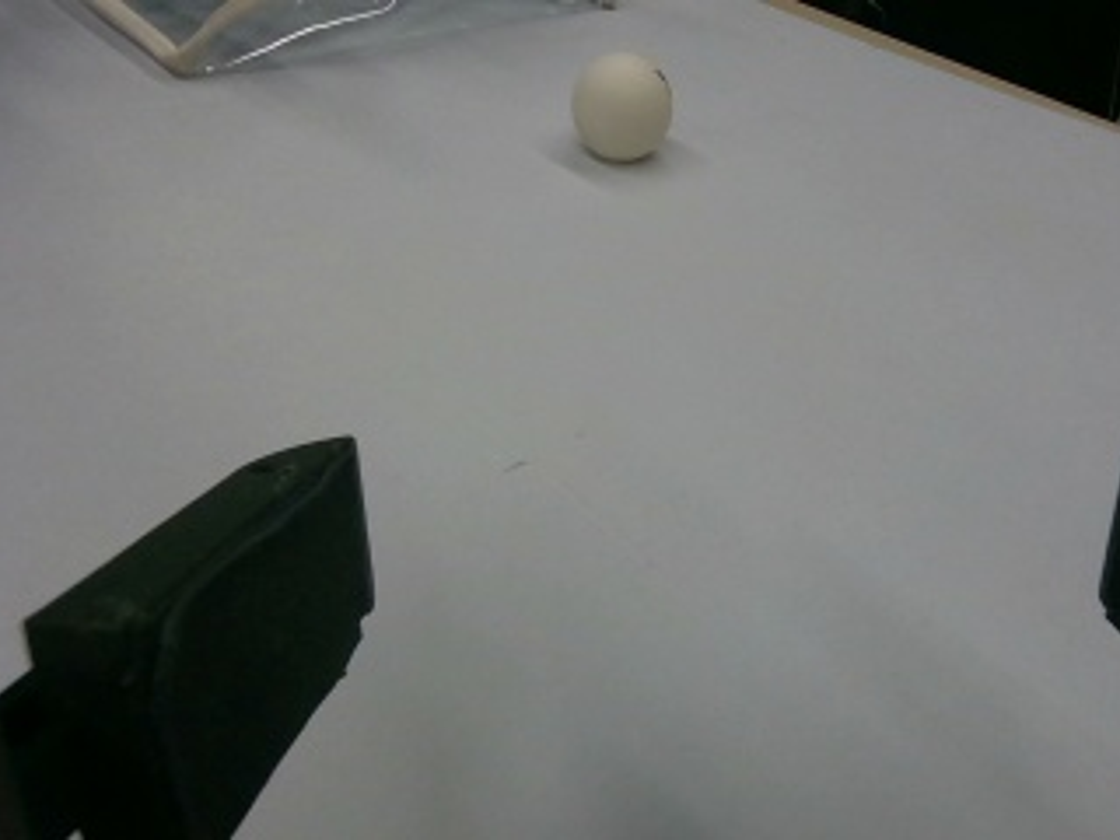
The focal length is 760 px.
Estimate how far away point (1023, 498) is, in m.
0.200
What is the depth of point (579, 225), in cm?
27.0
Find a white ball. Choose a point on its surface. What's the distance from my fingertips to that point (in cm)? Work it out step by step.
Where the fingertips would meet: pixel (730, 463), depth ~ 11.2 cm
White ball: pixel (624, 92), depth ~ 28.6 cm
Forward = object depth - fingertip depth = 28.6 - 11.2 = 17.4 cm
Right of the fingertips ~ -2.6 cm
Down from the fingertips ~ -12.9 cm
Total distance = sqrt(forward**2 + right**2 + down**2) = sqrt(17.4**2 + (-2.6)**2 + (-12.9)**2) = 21.8 cm
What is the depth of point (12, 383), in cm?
18.5
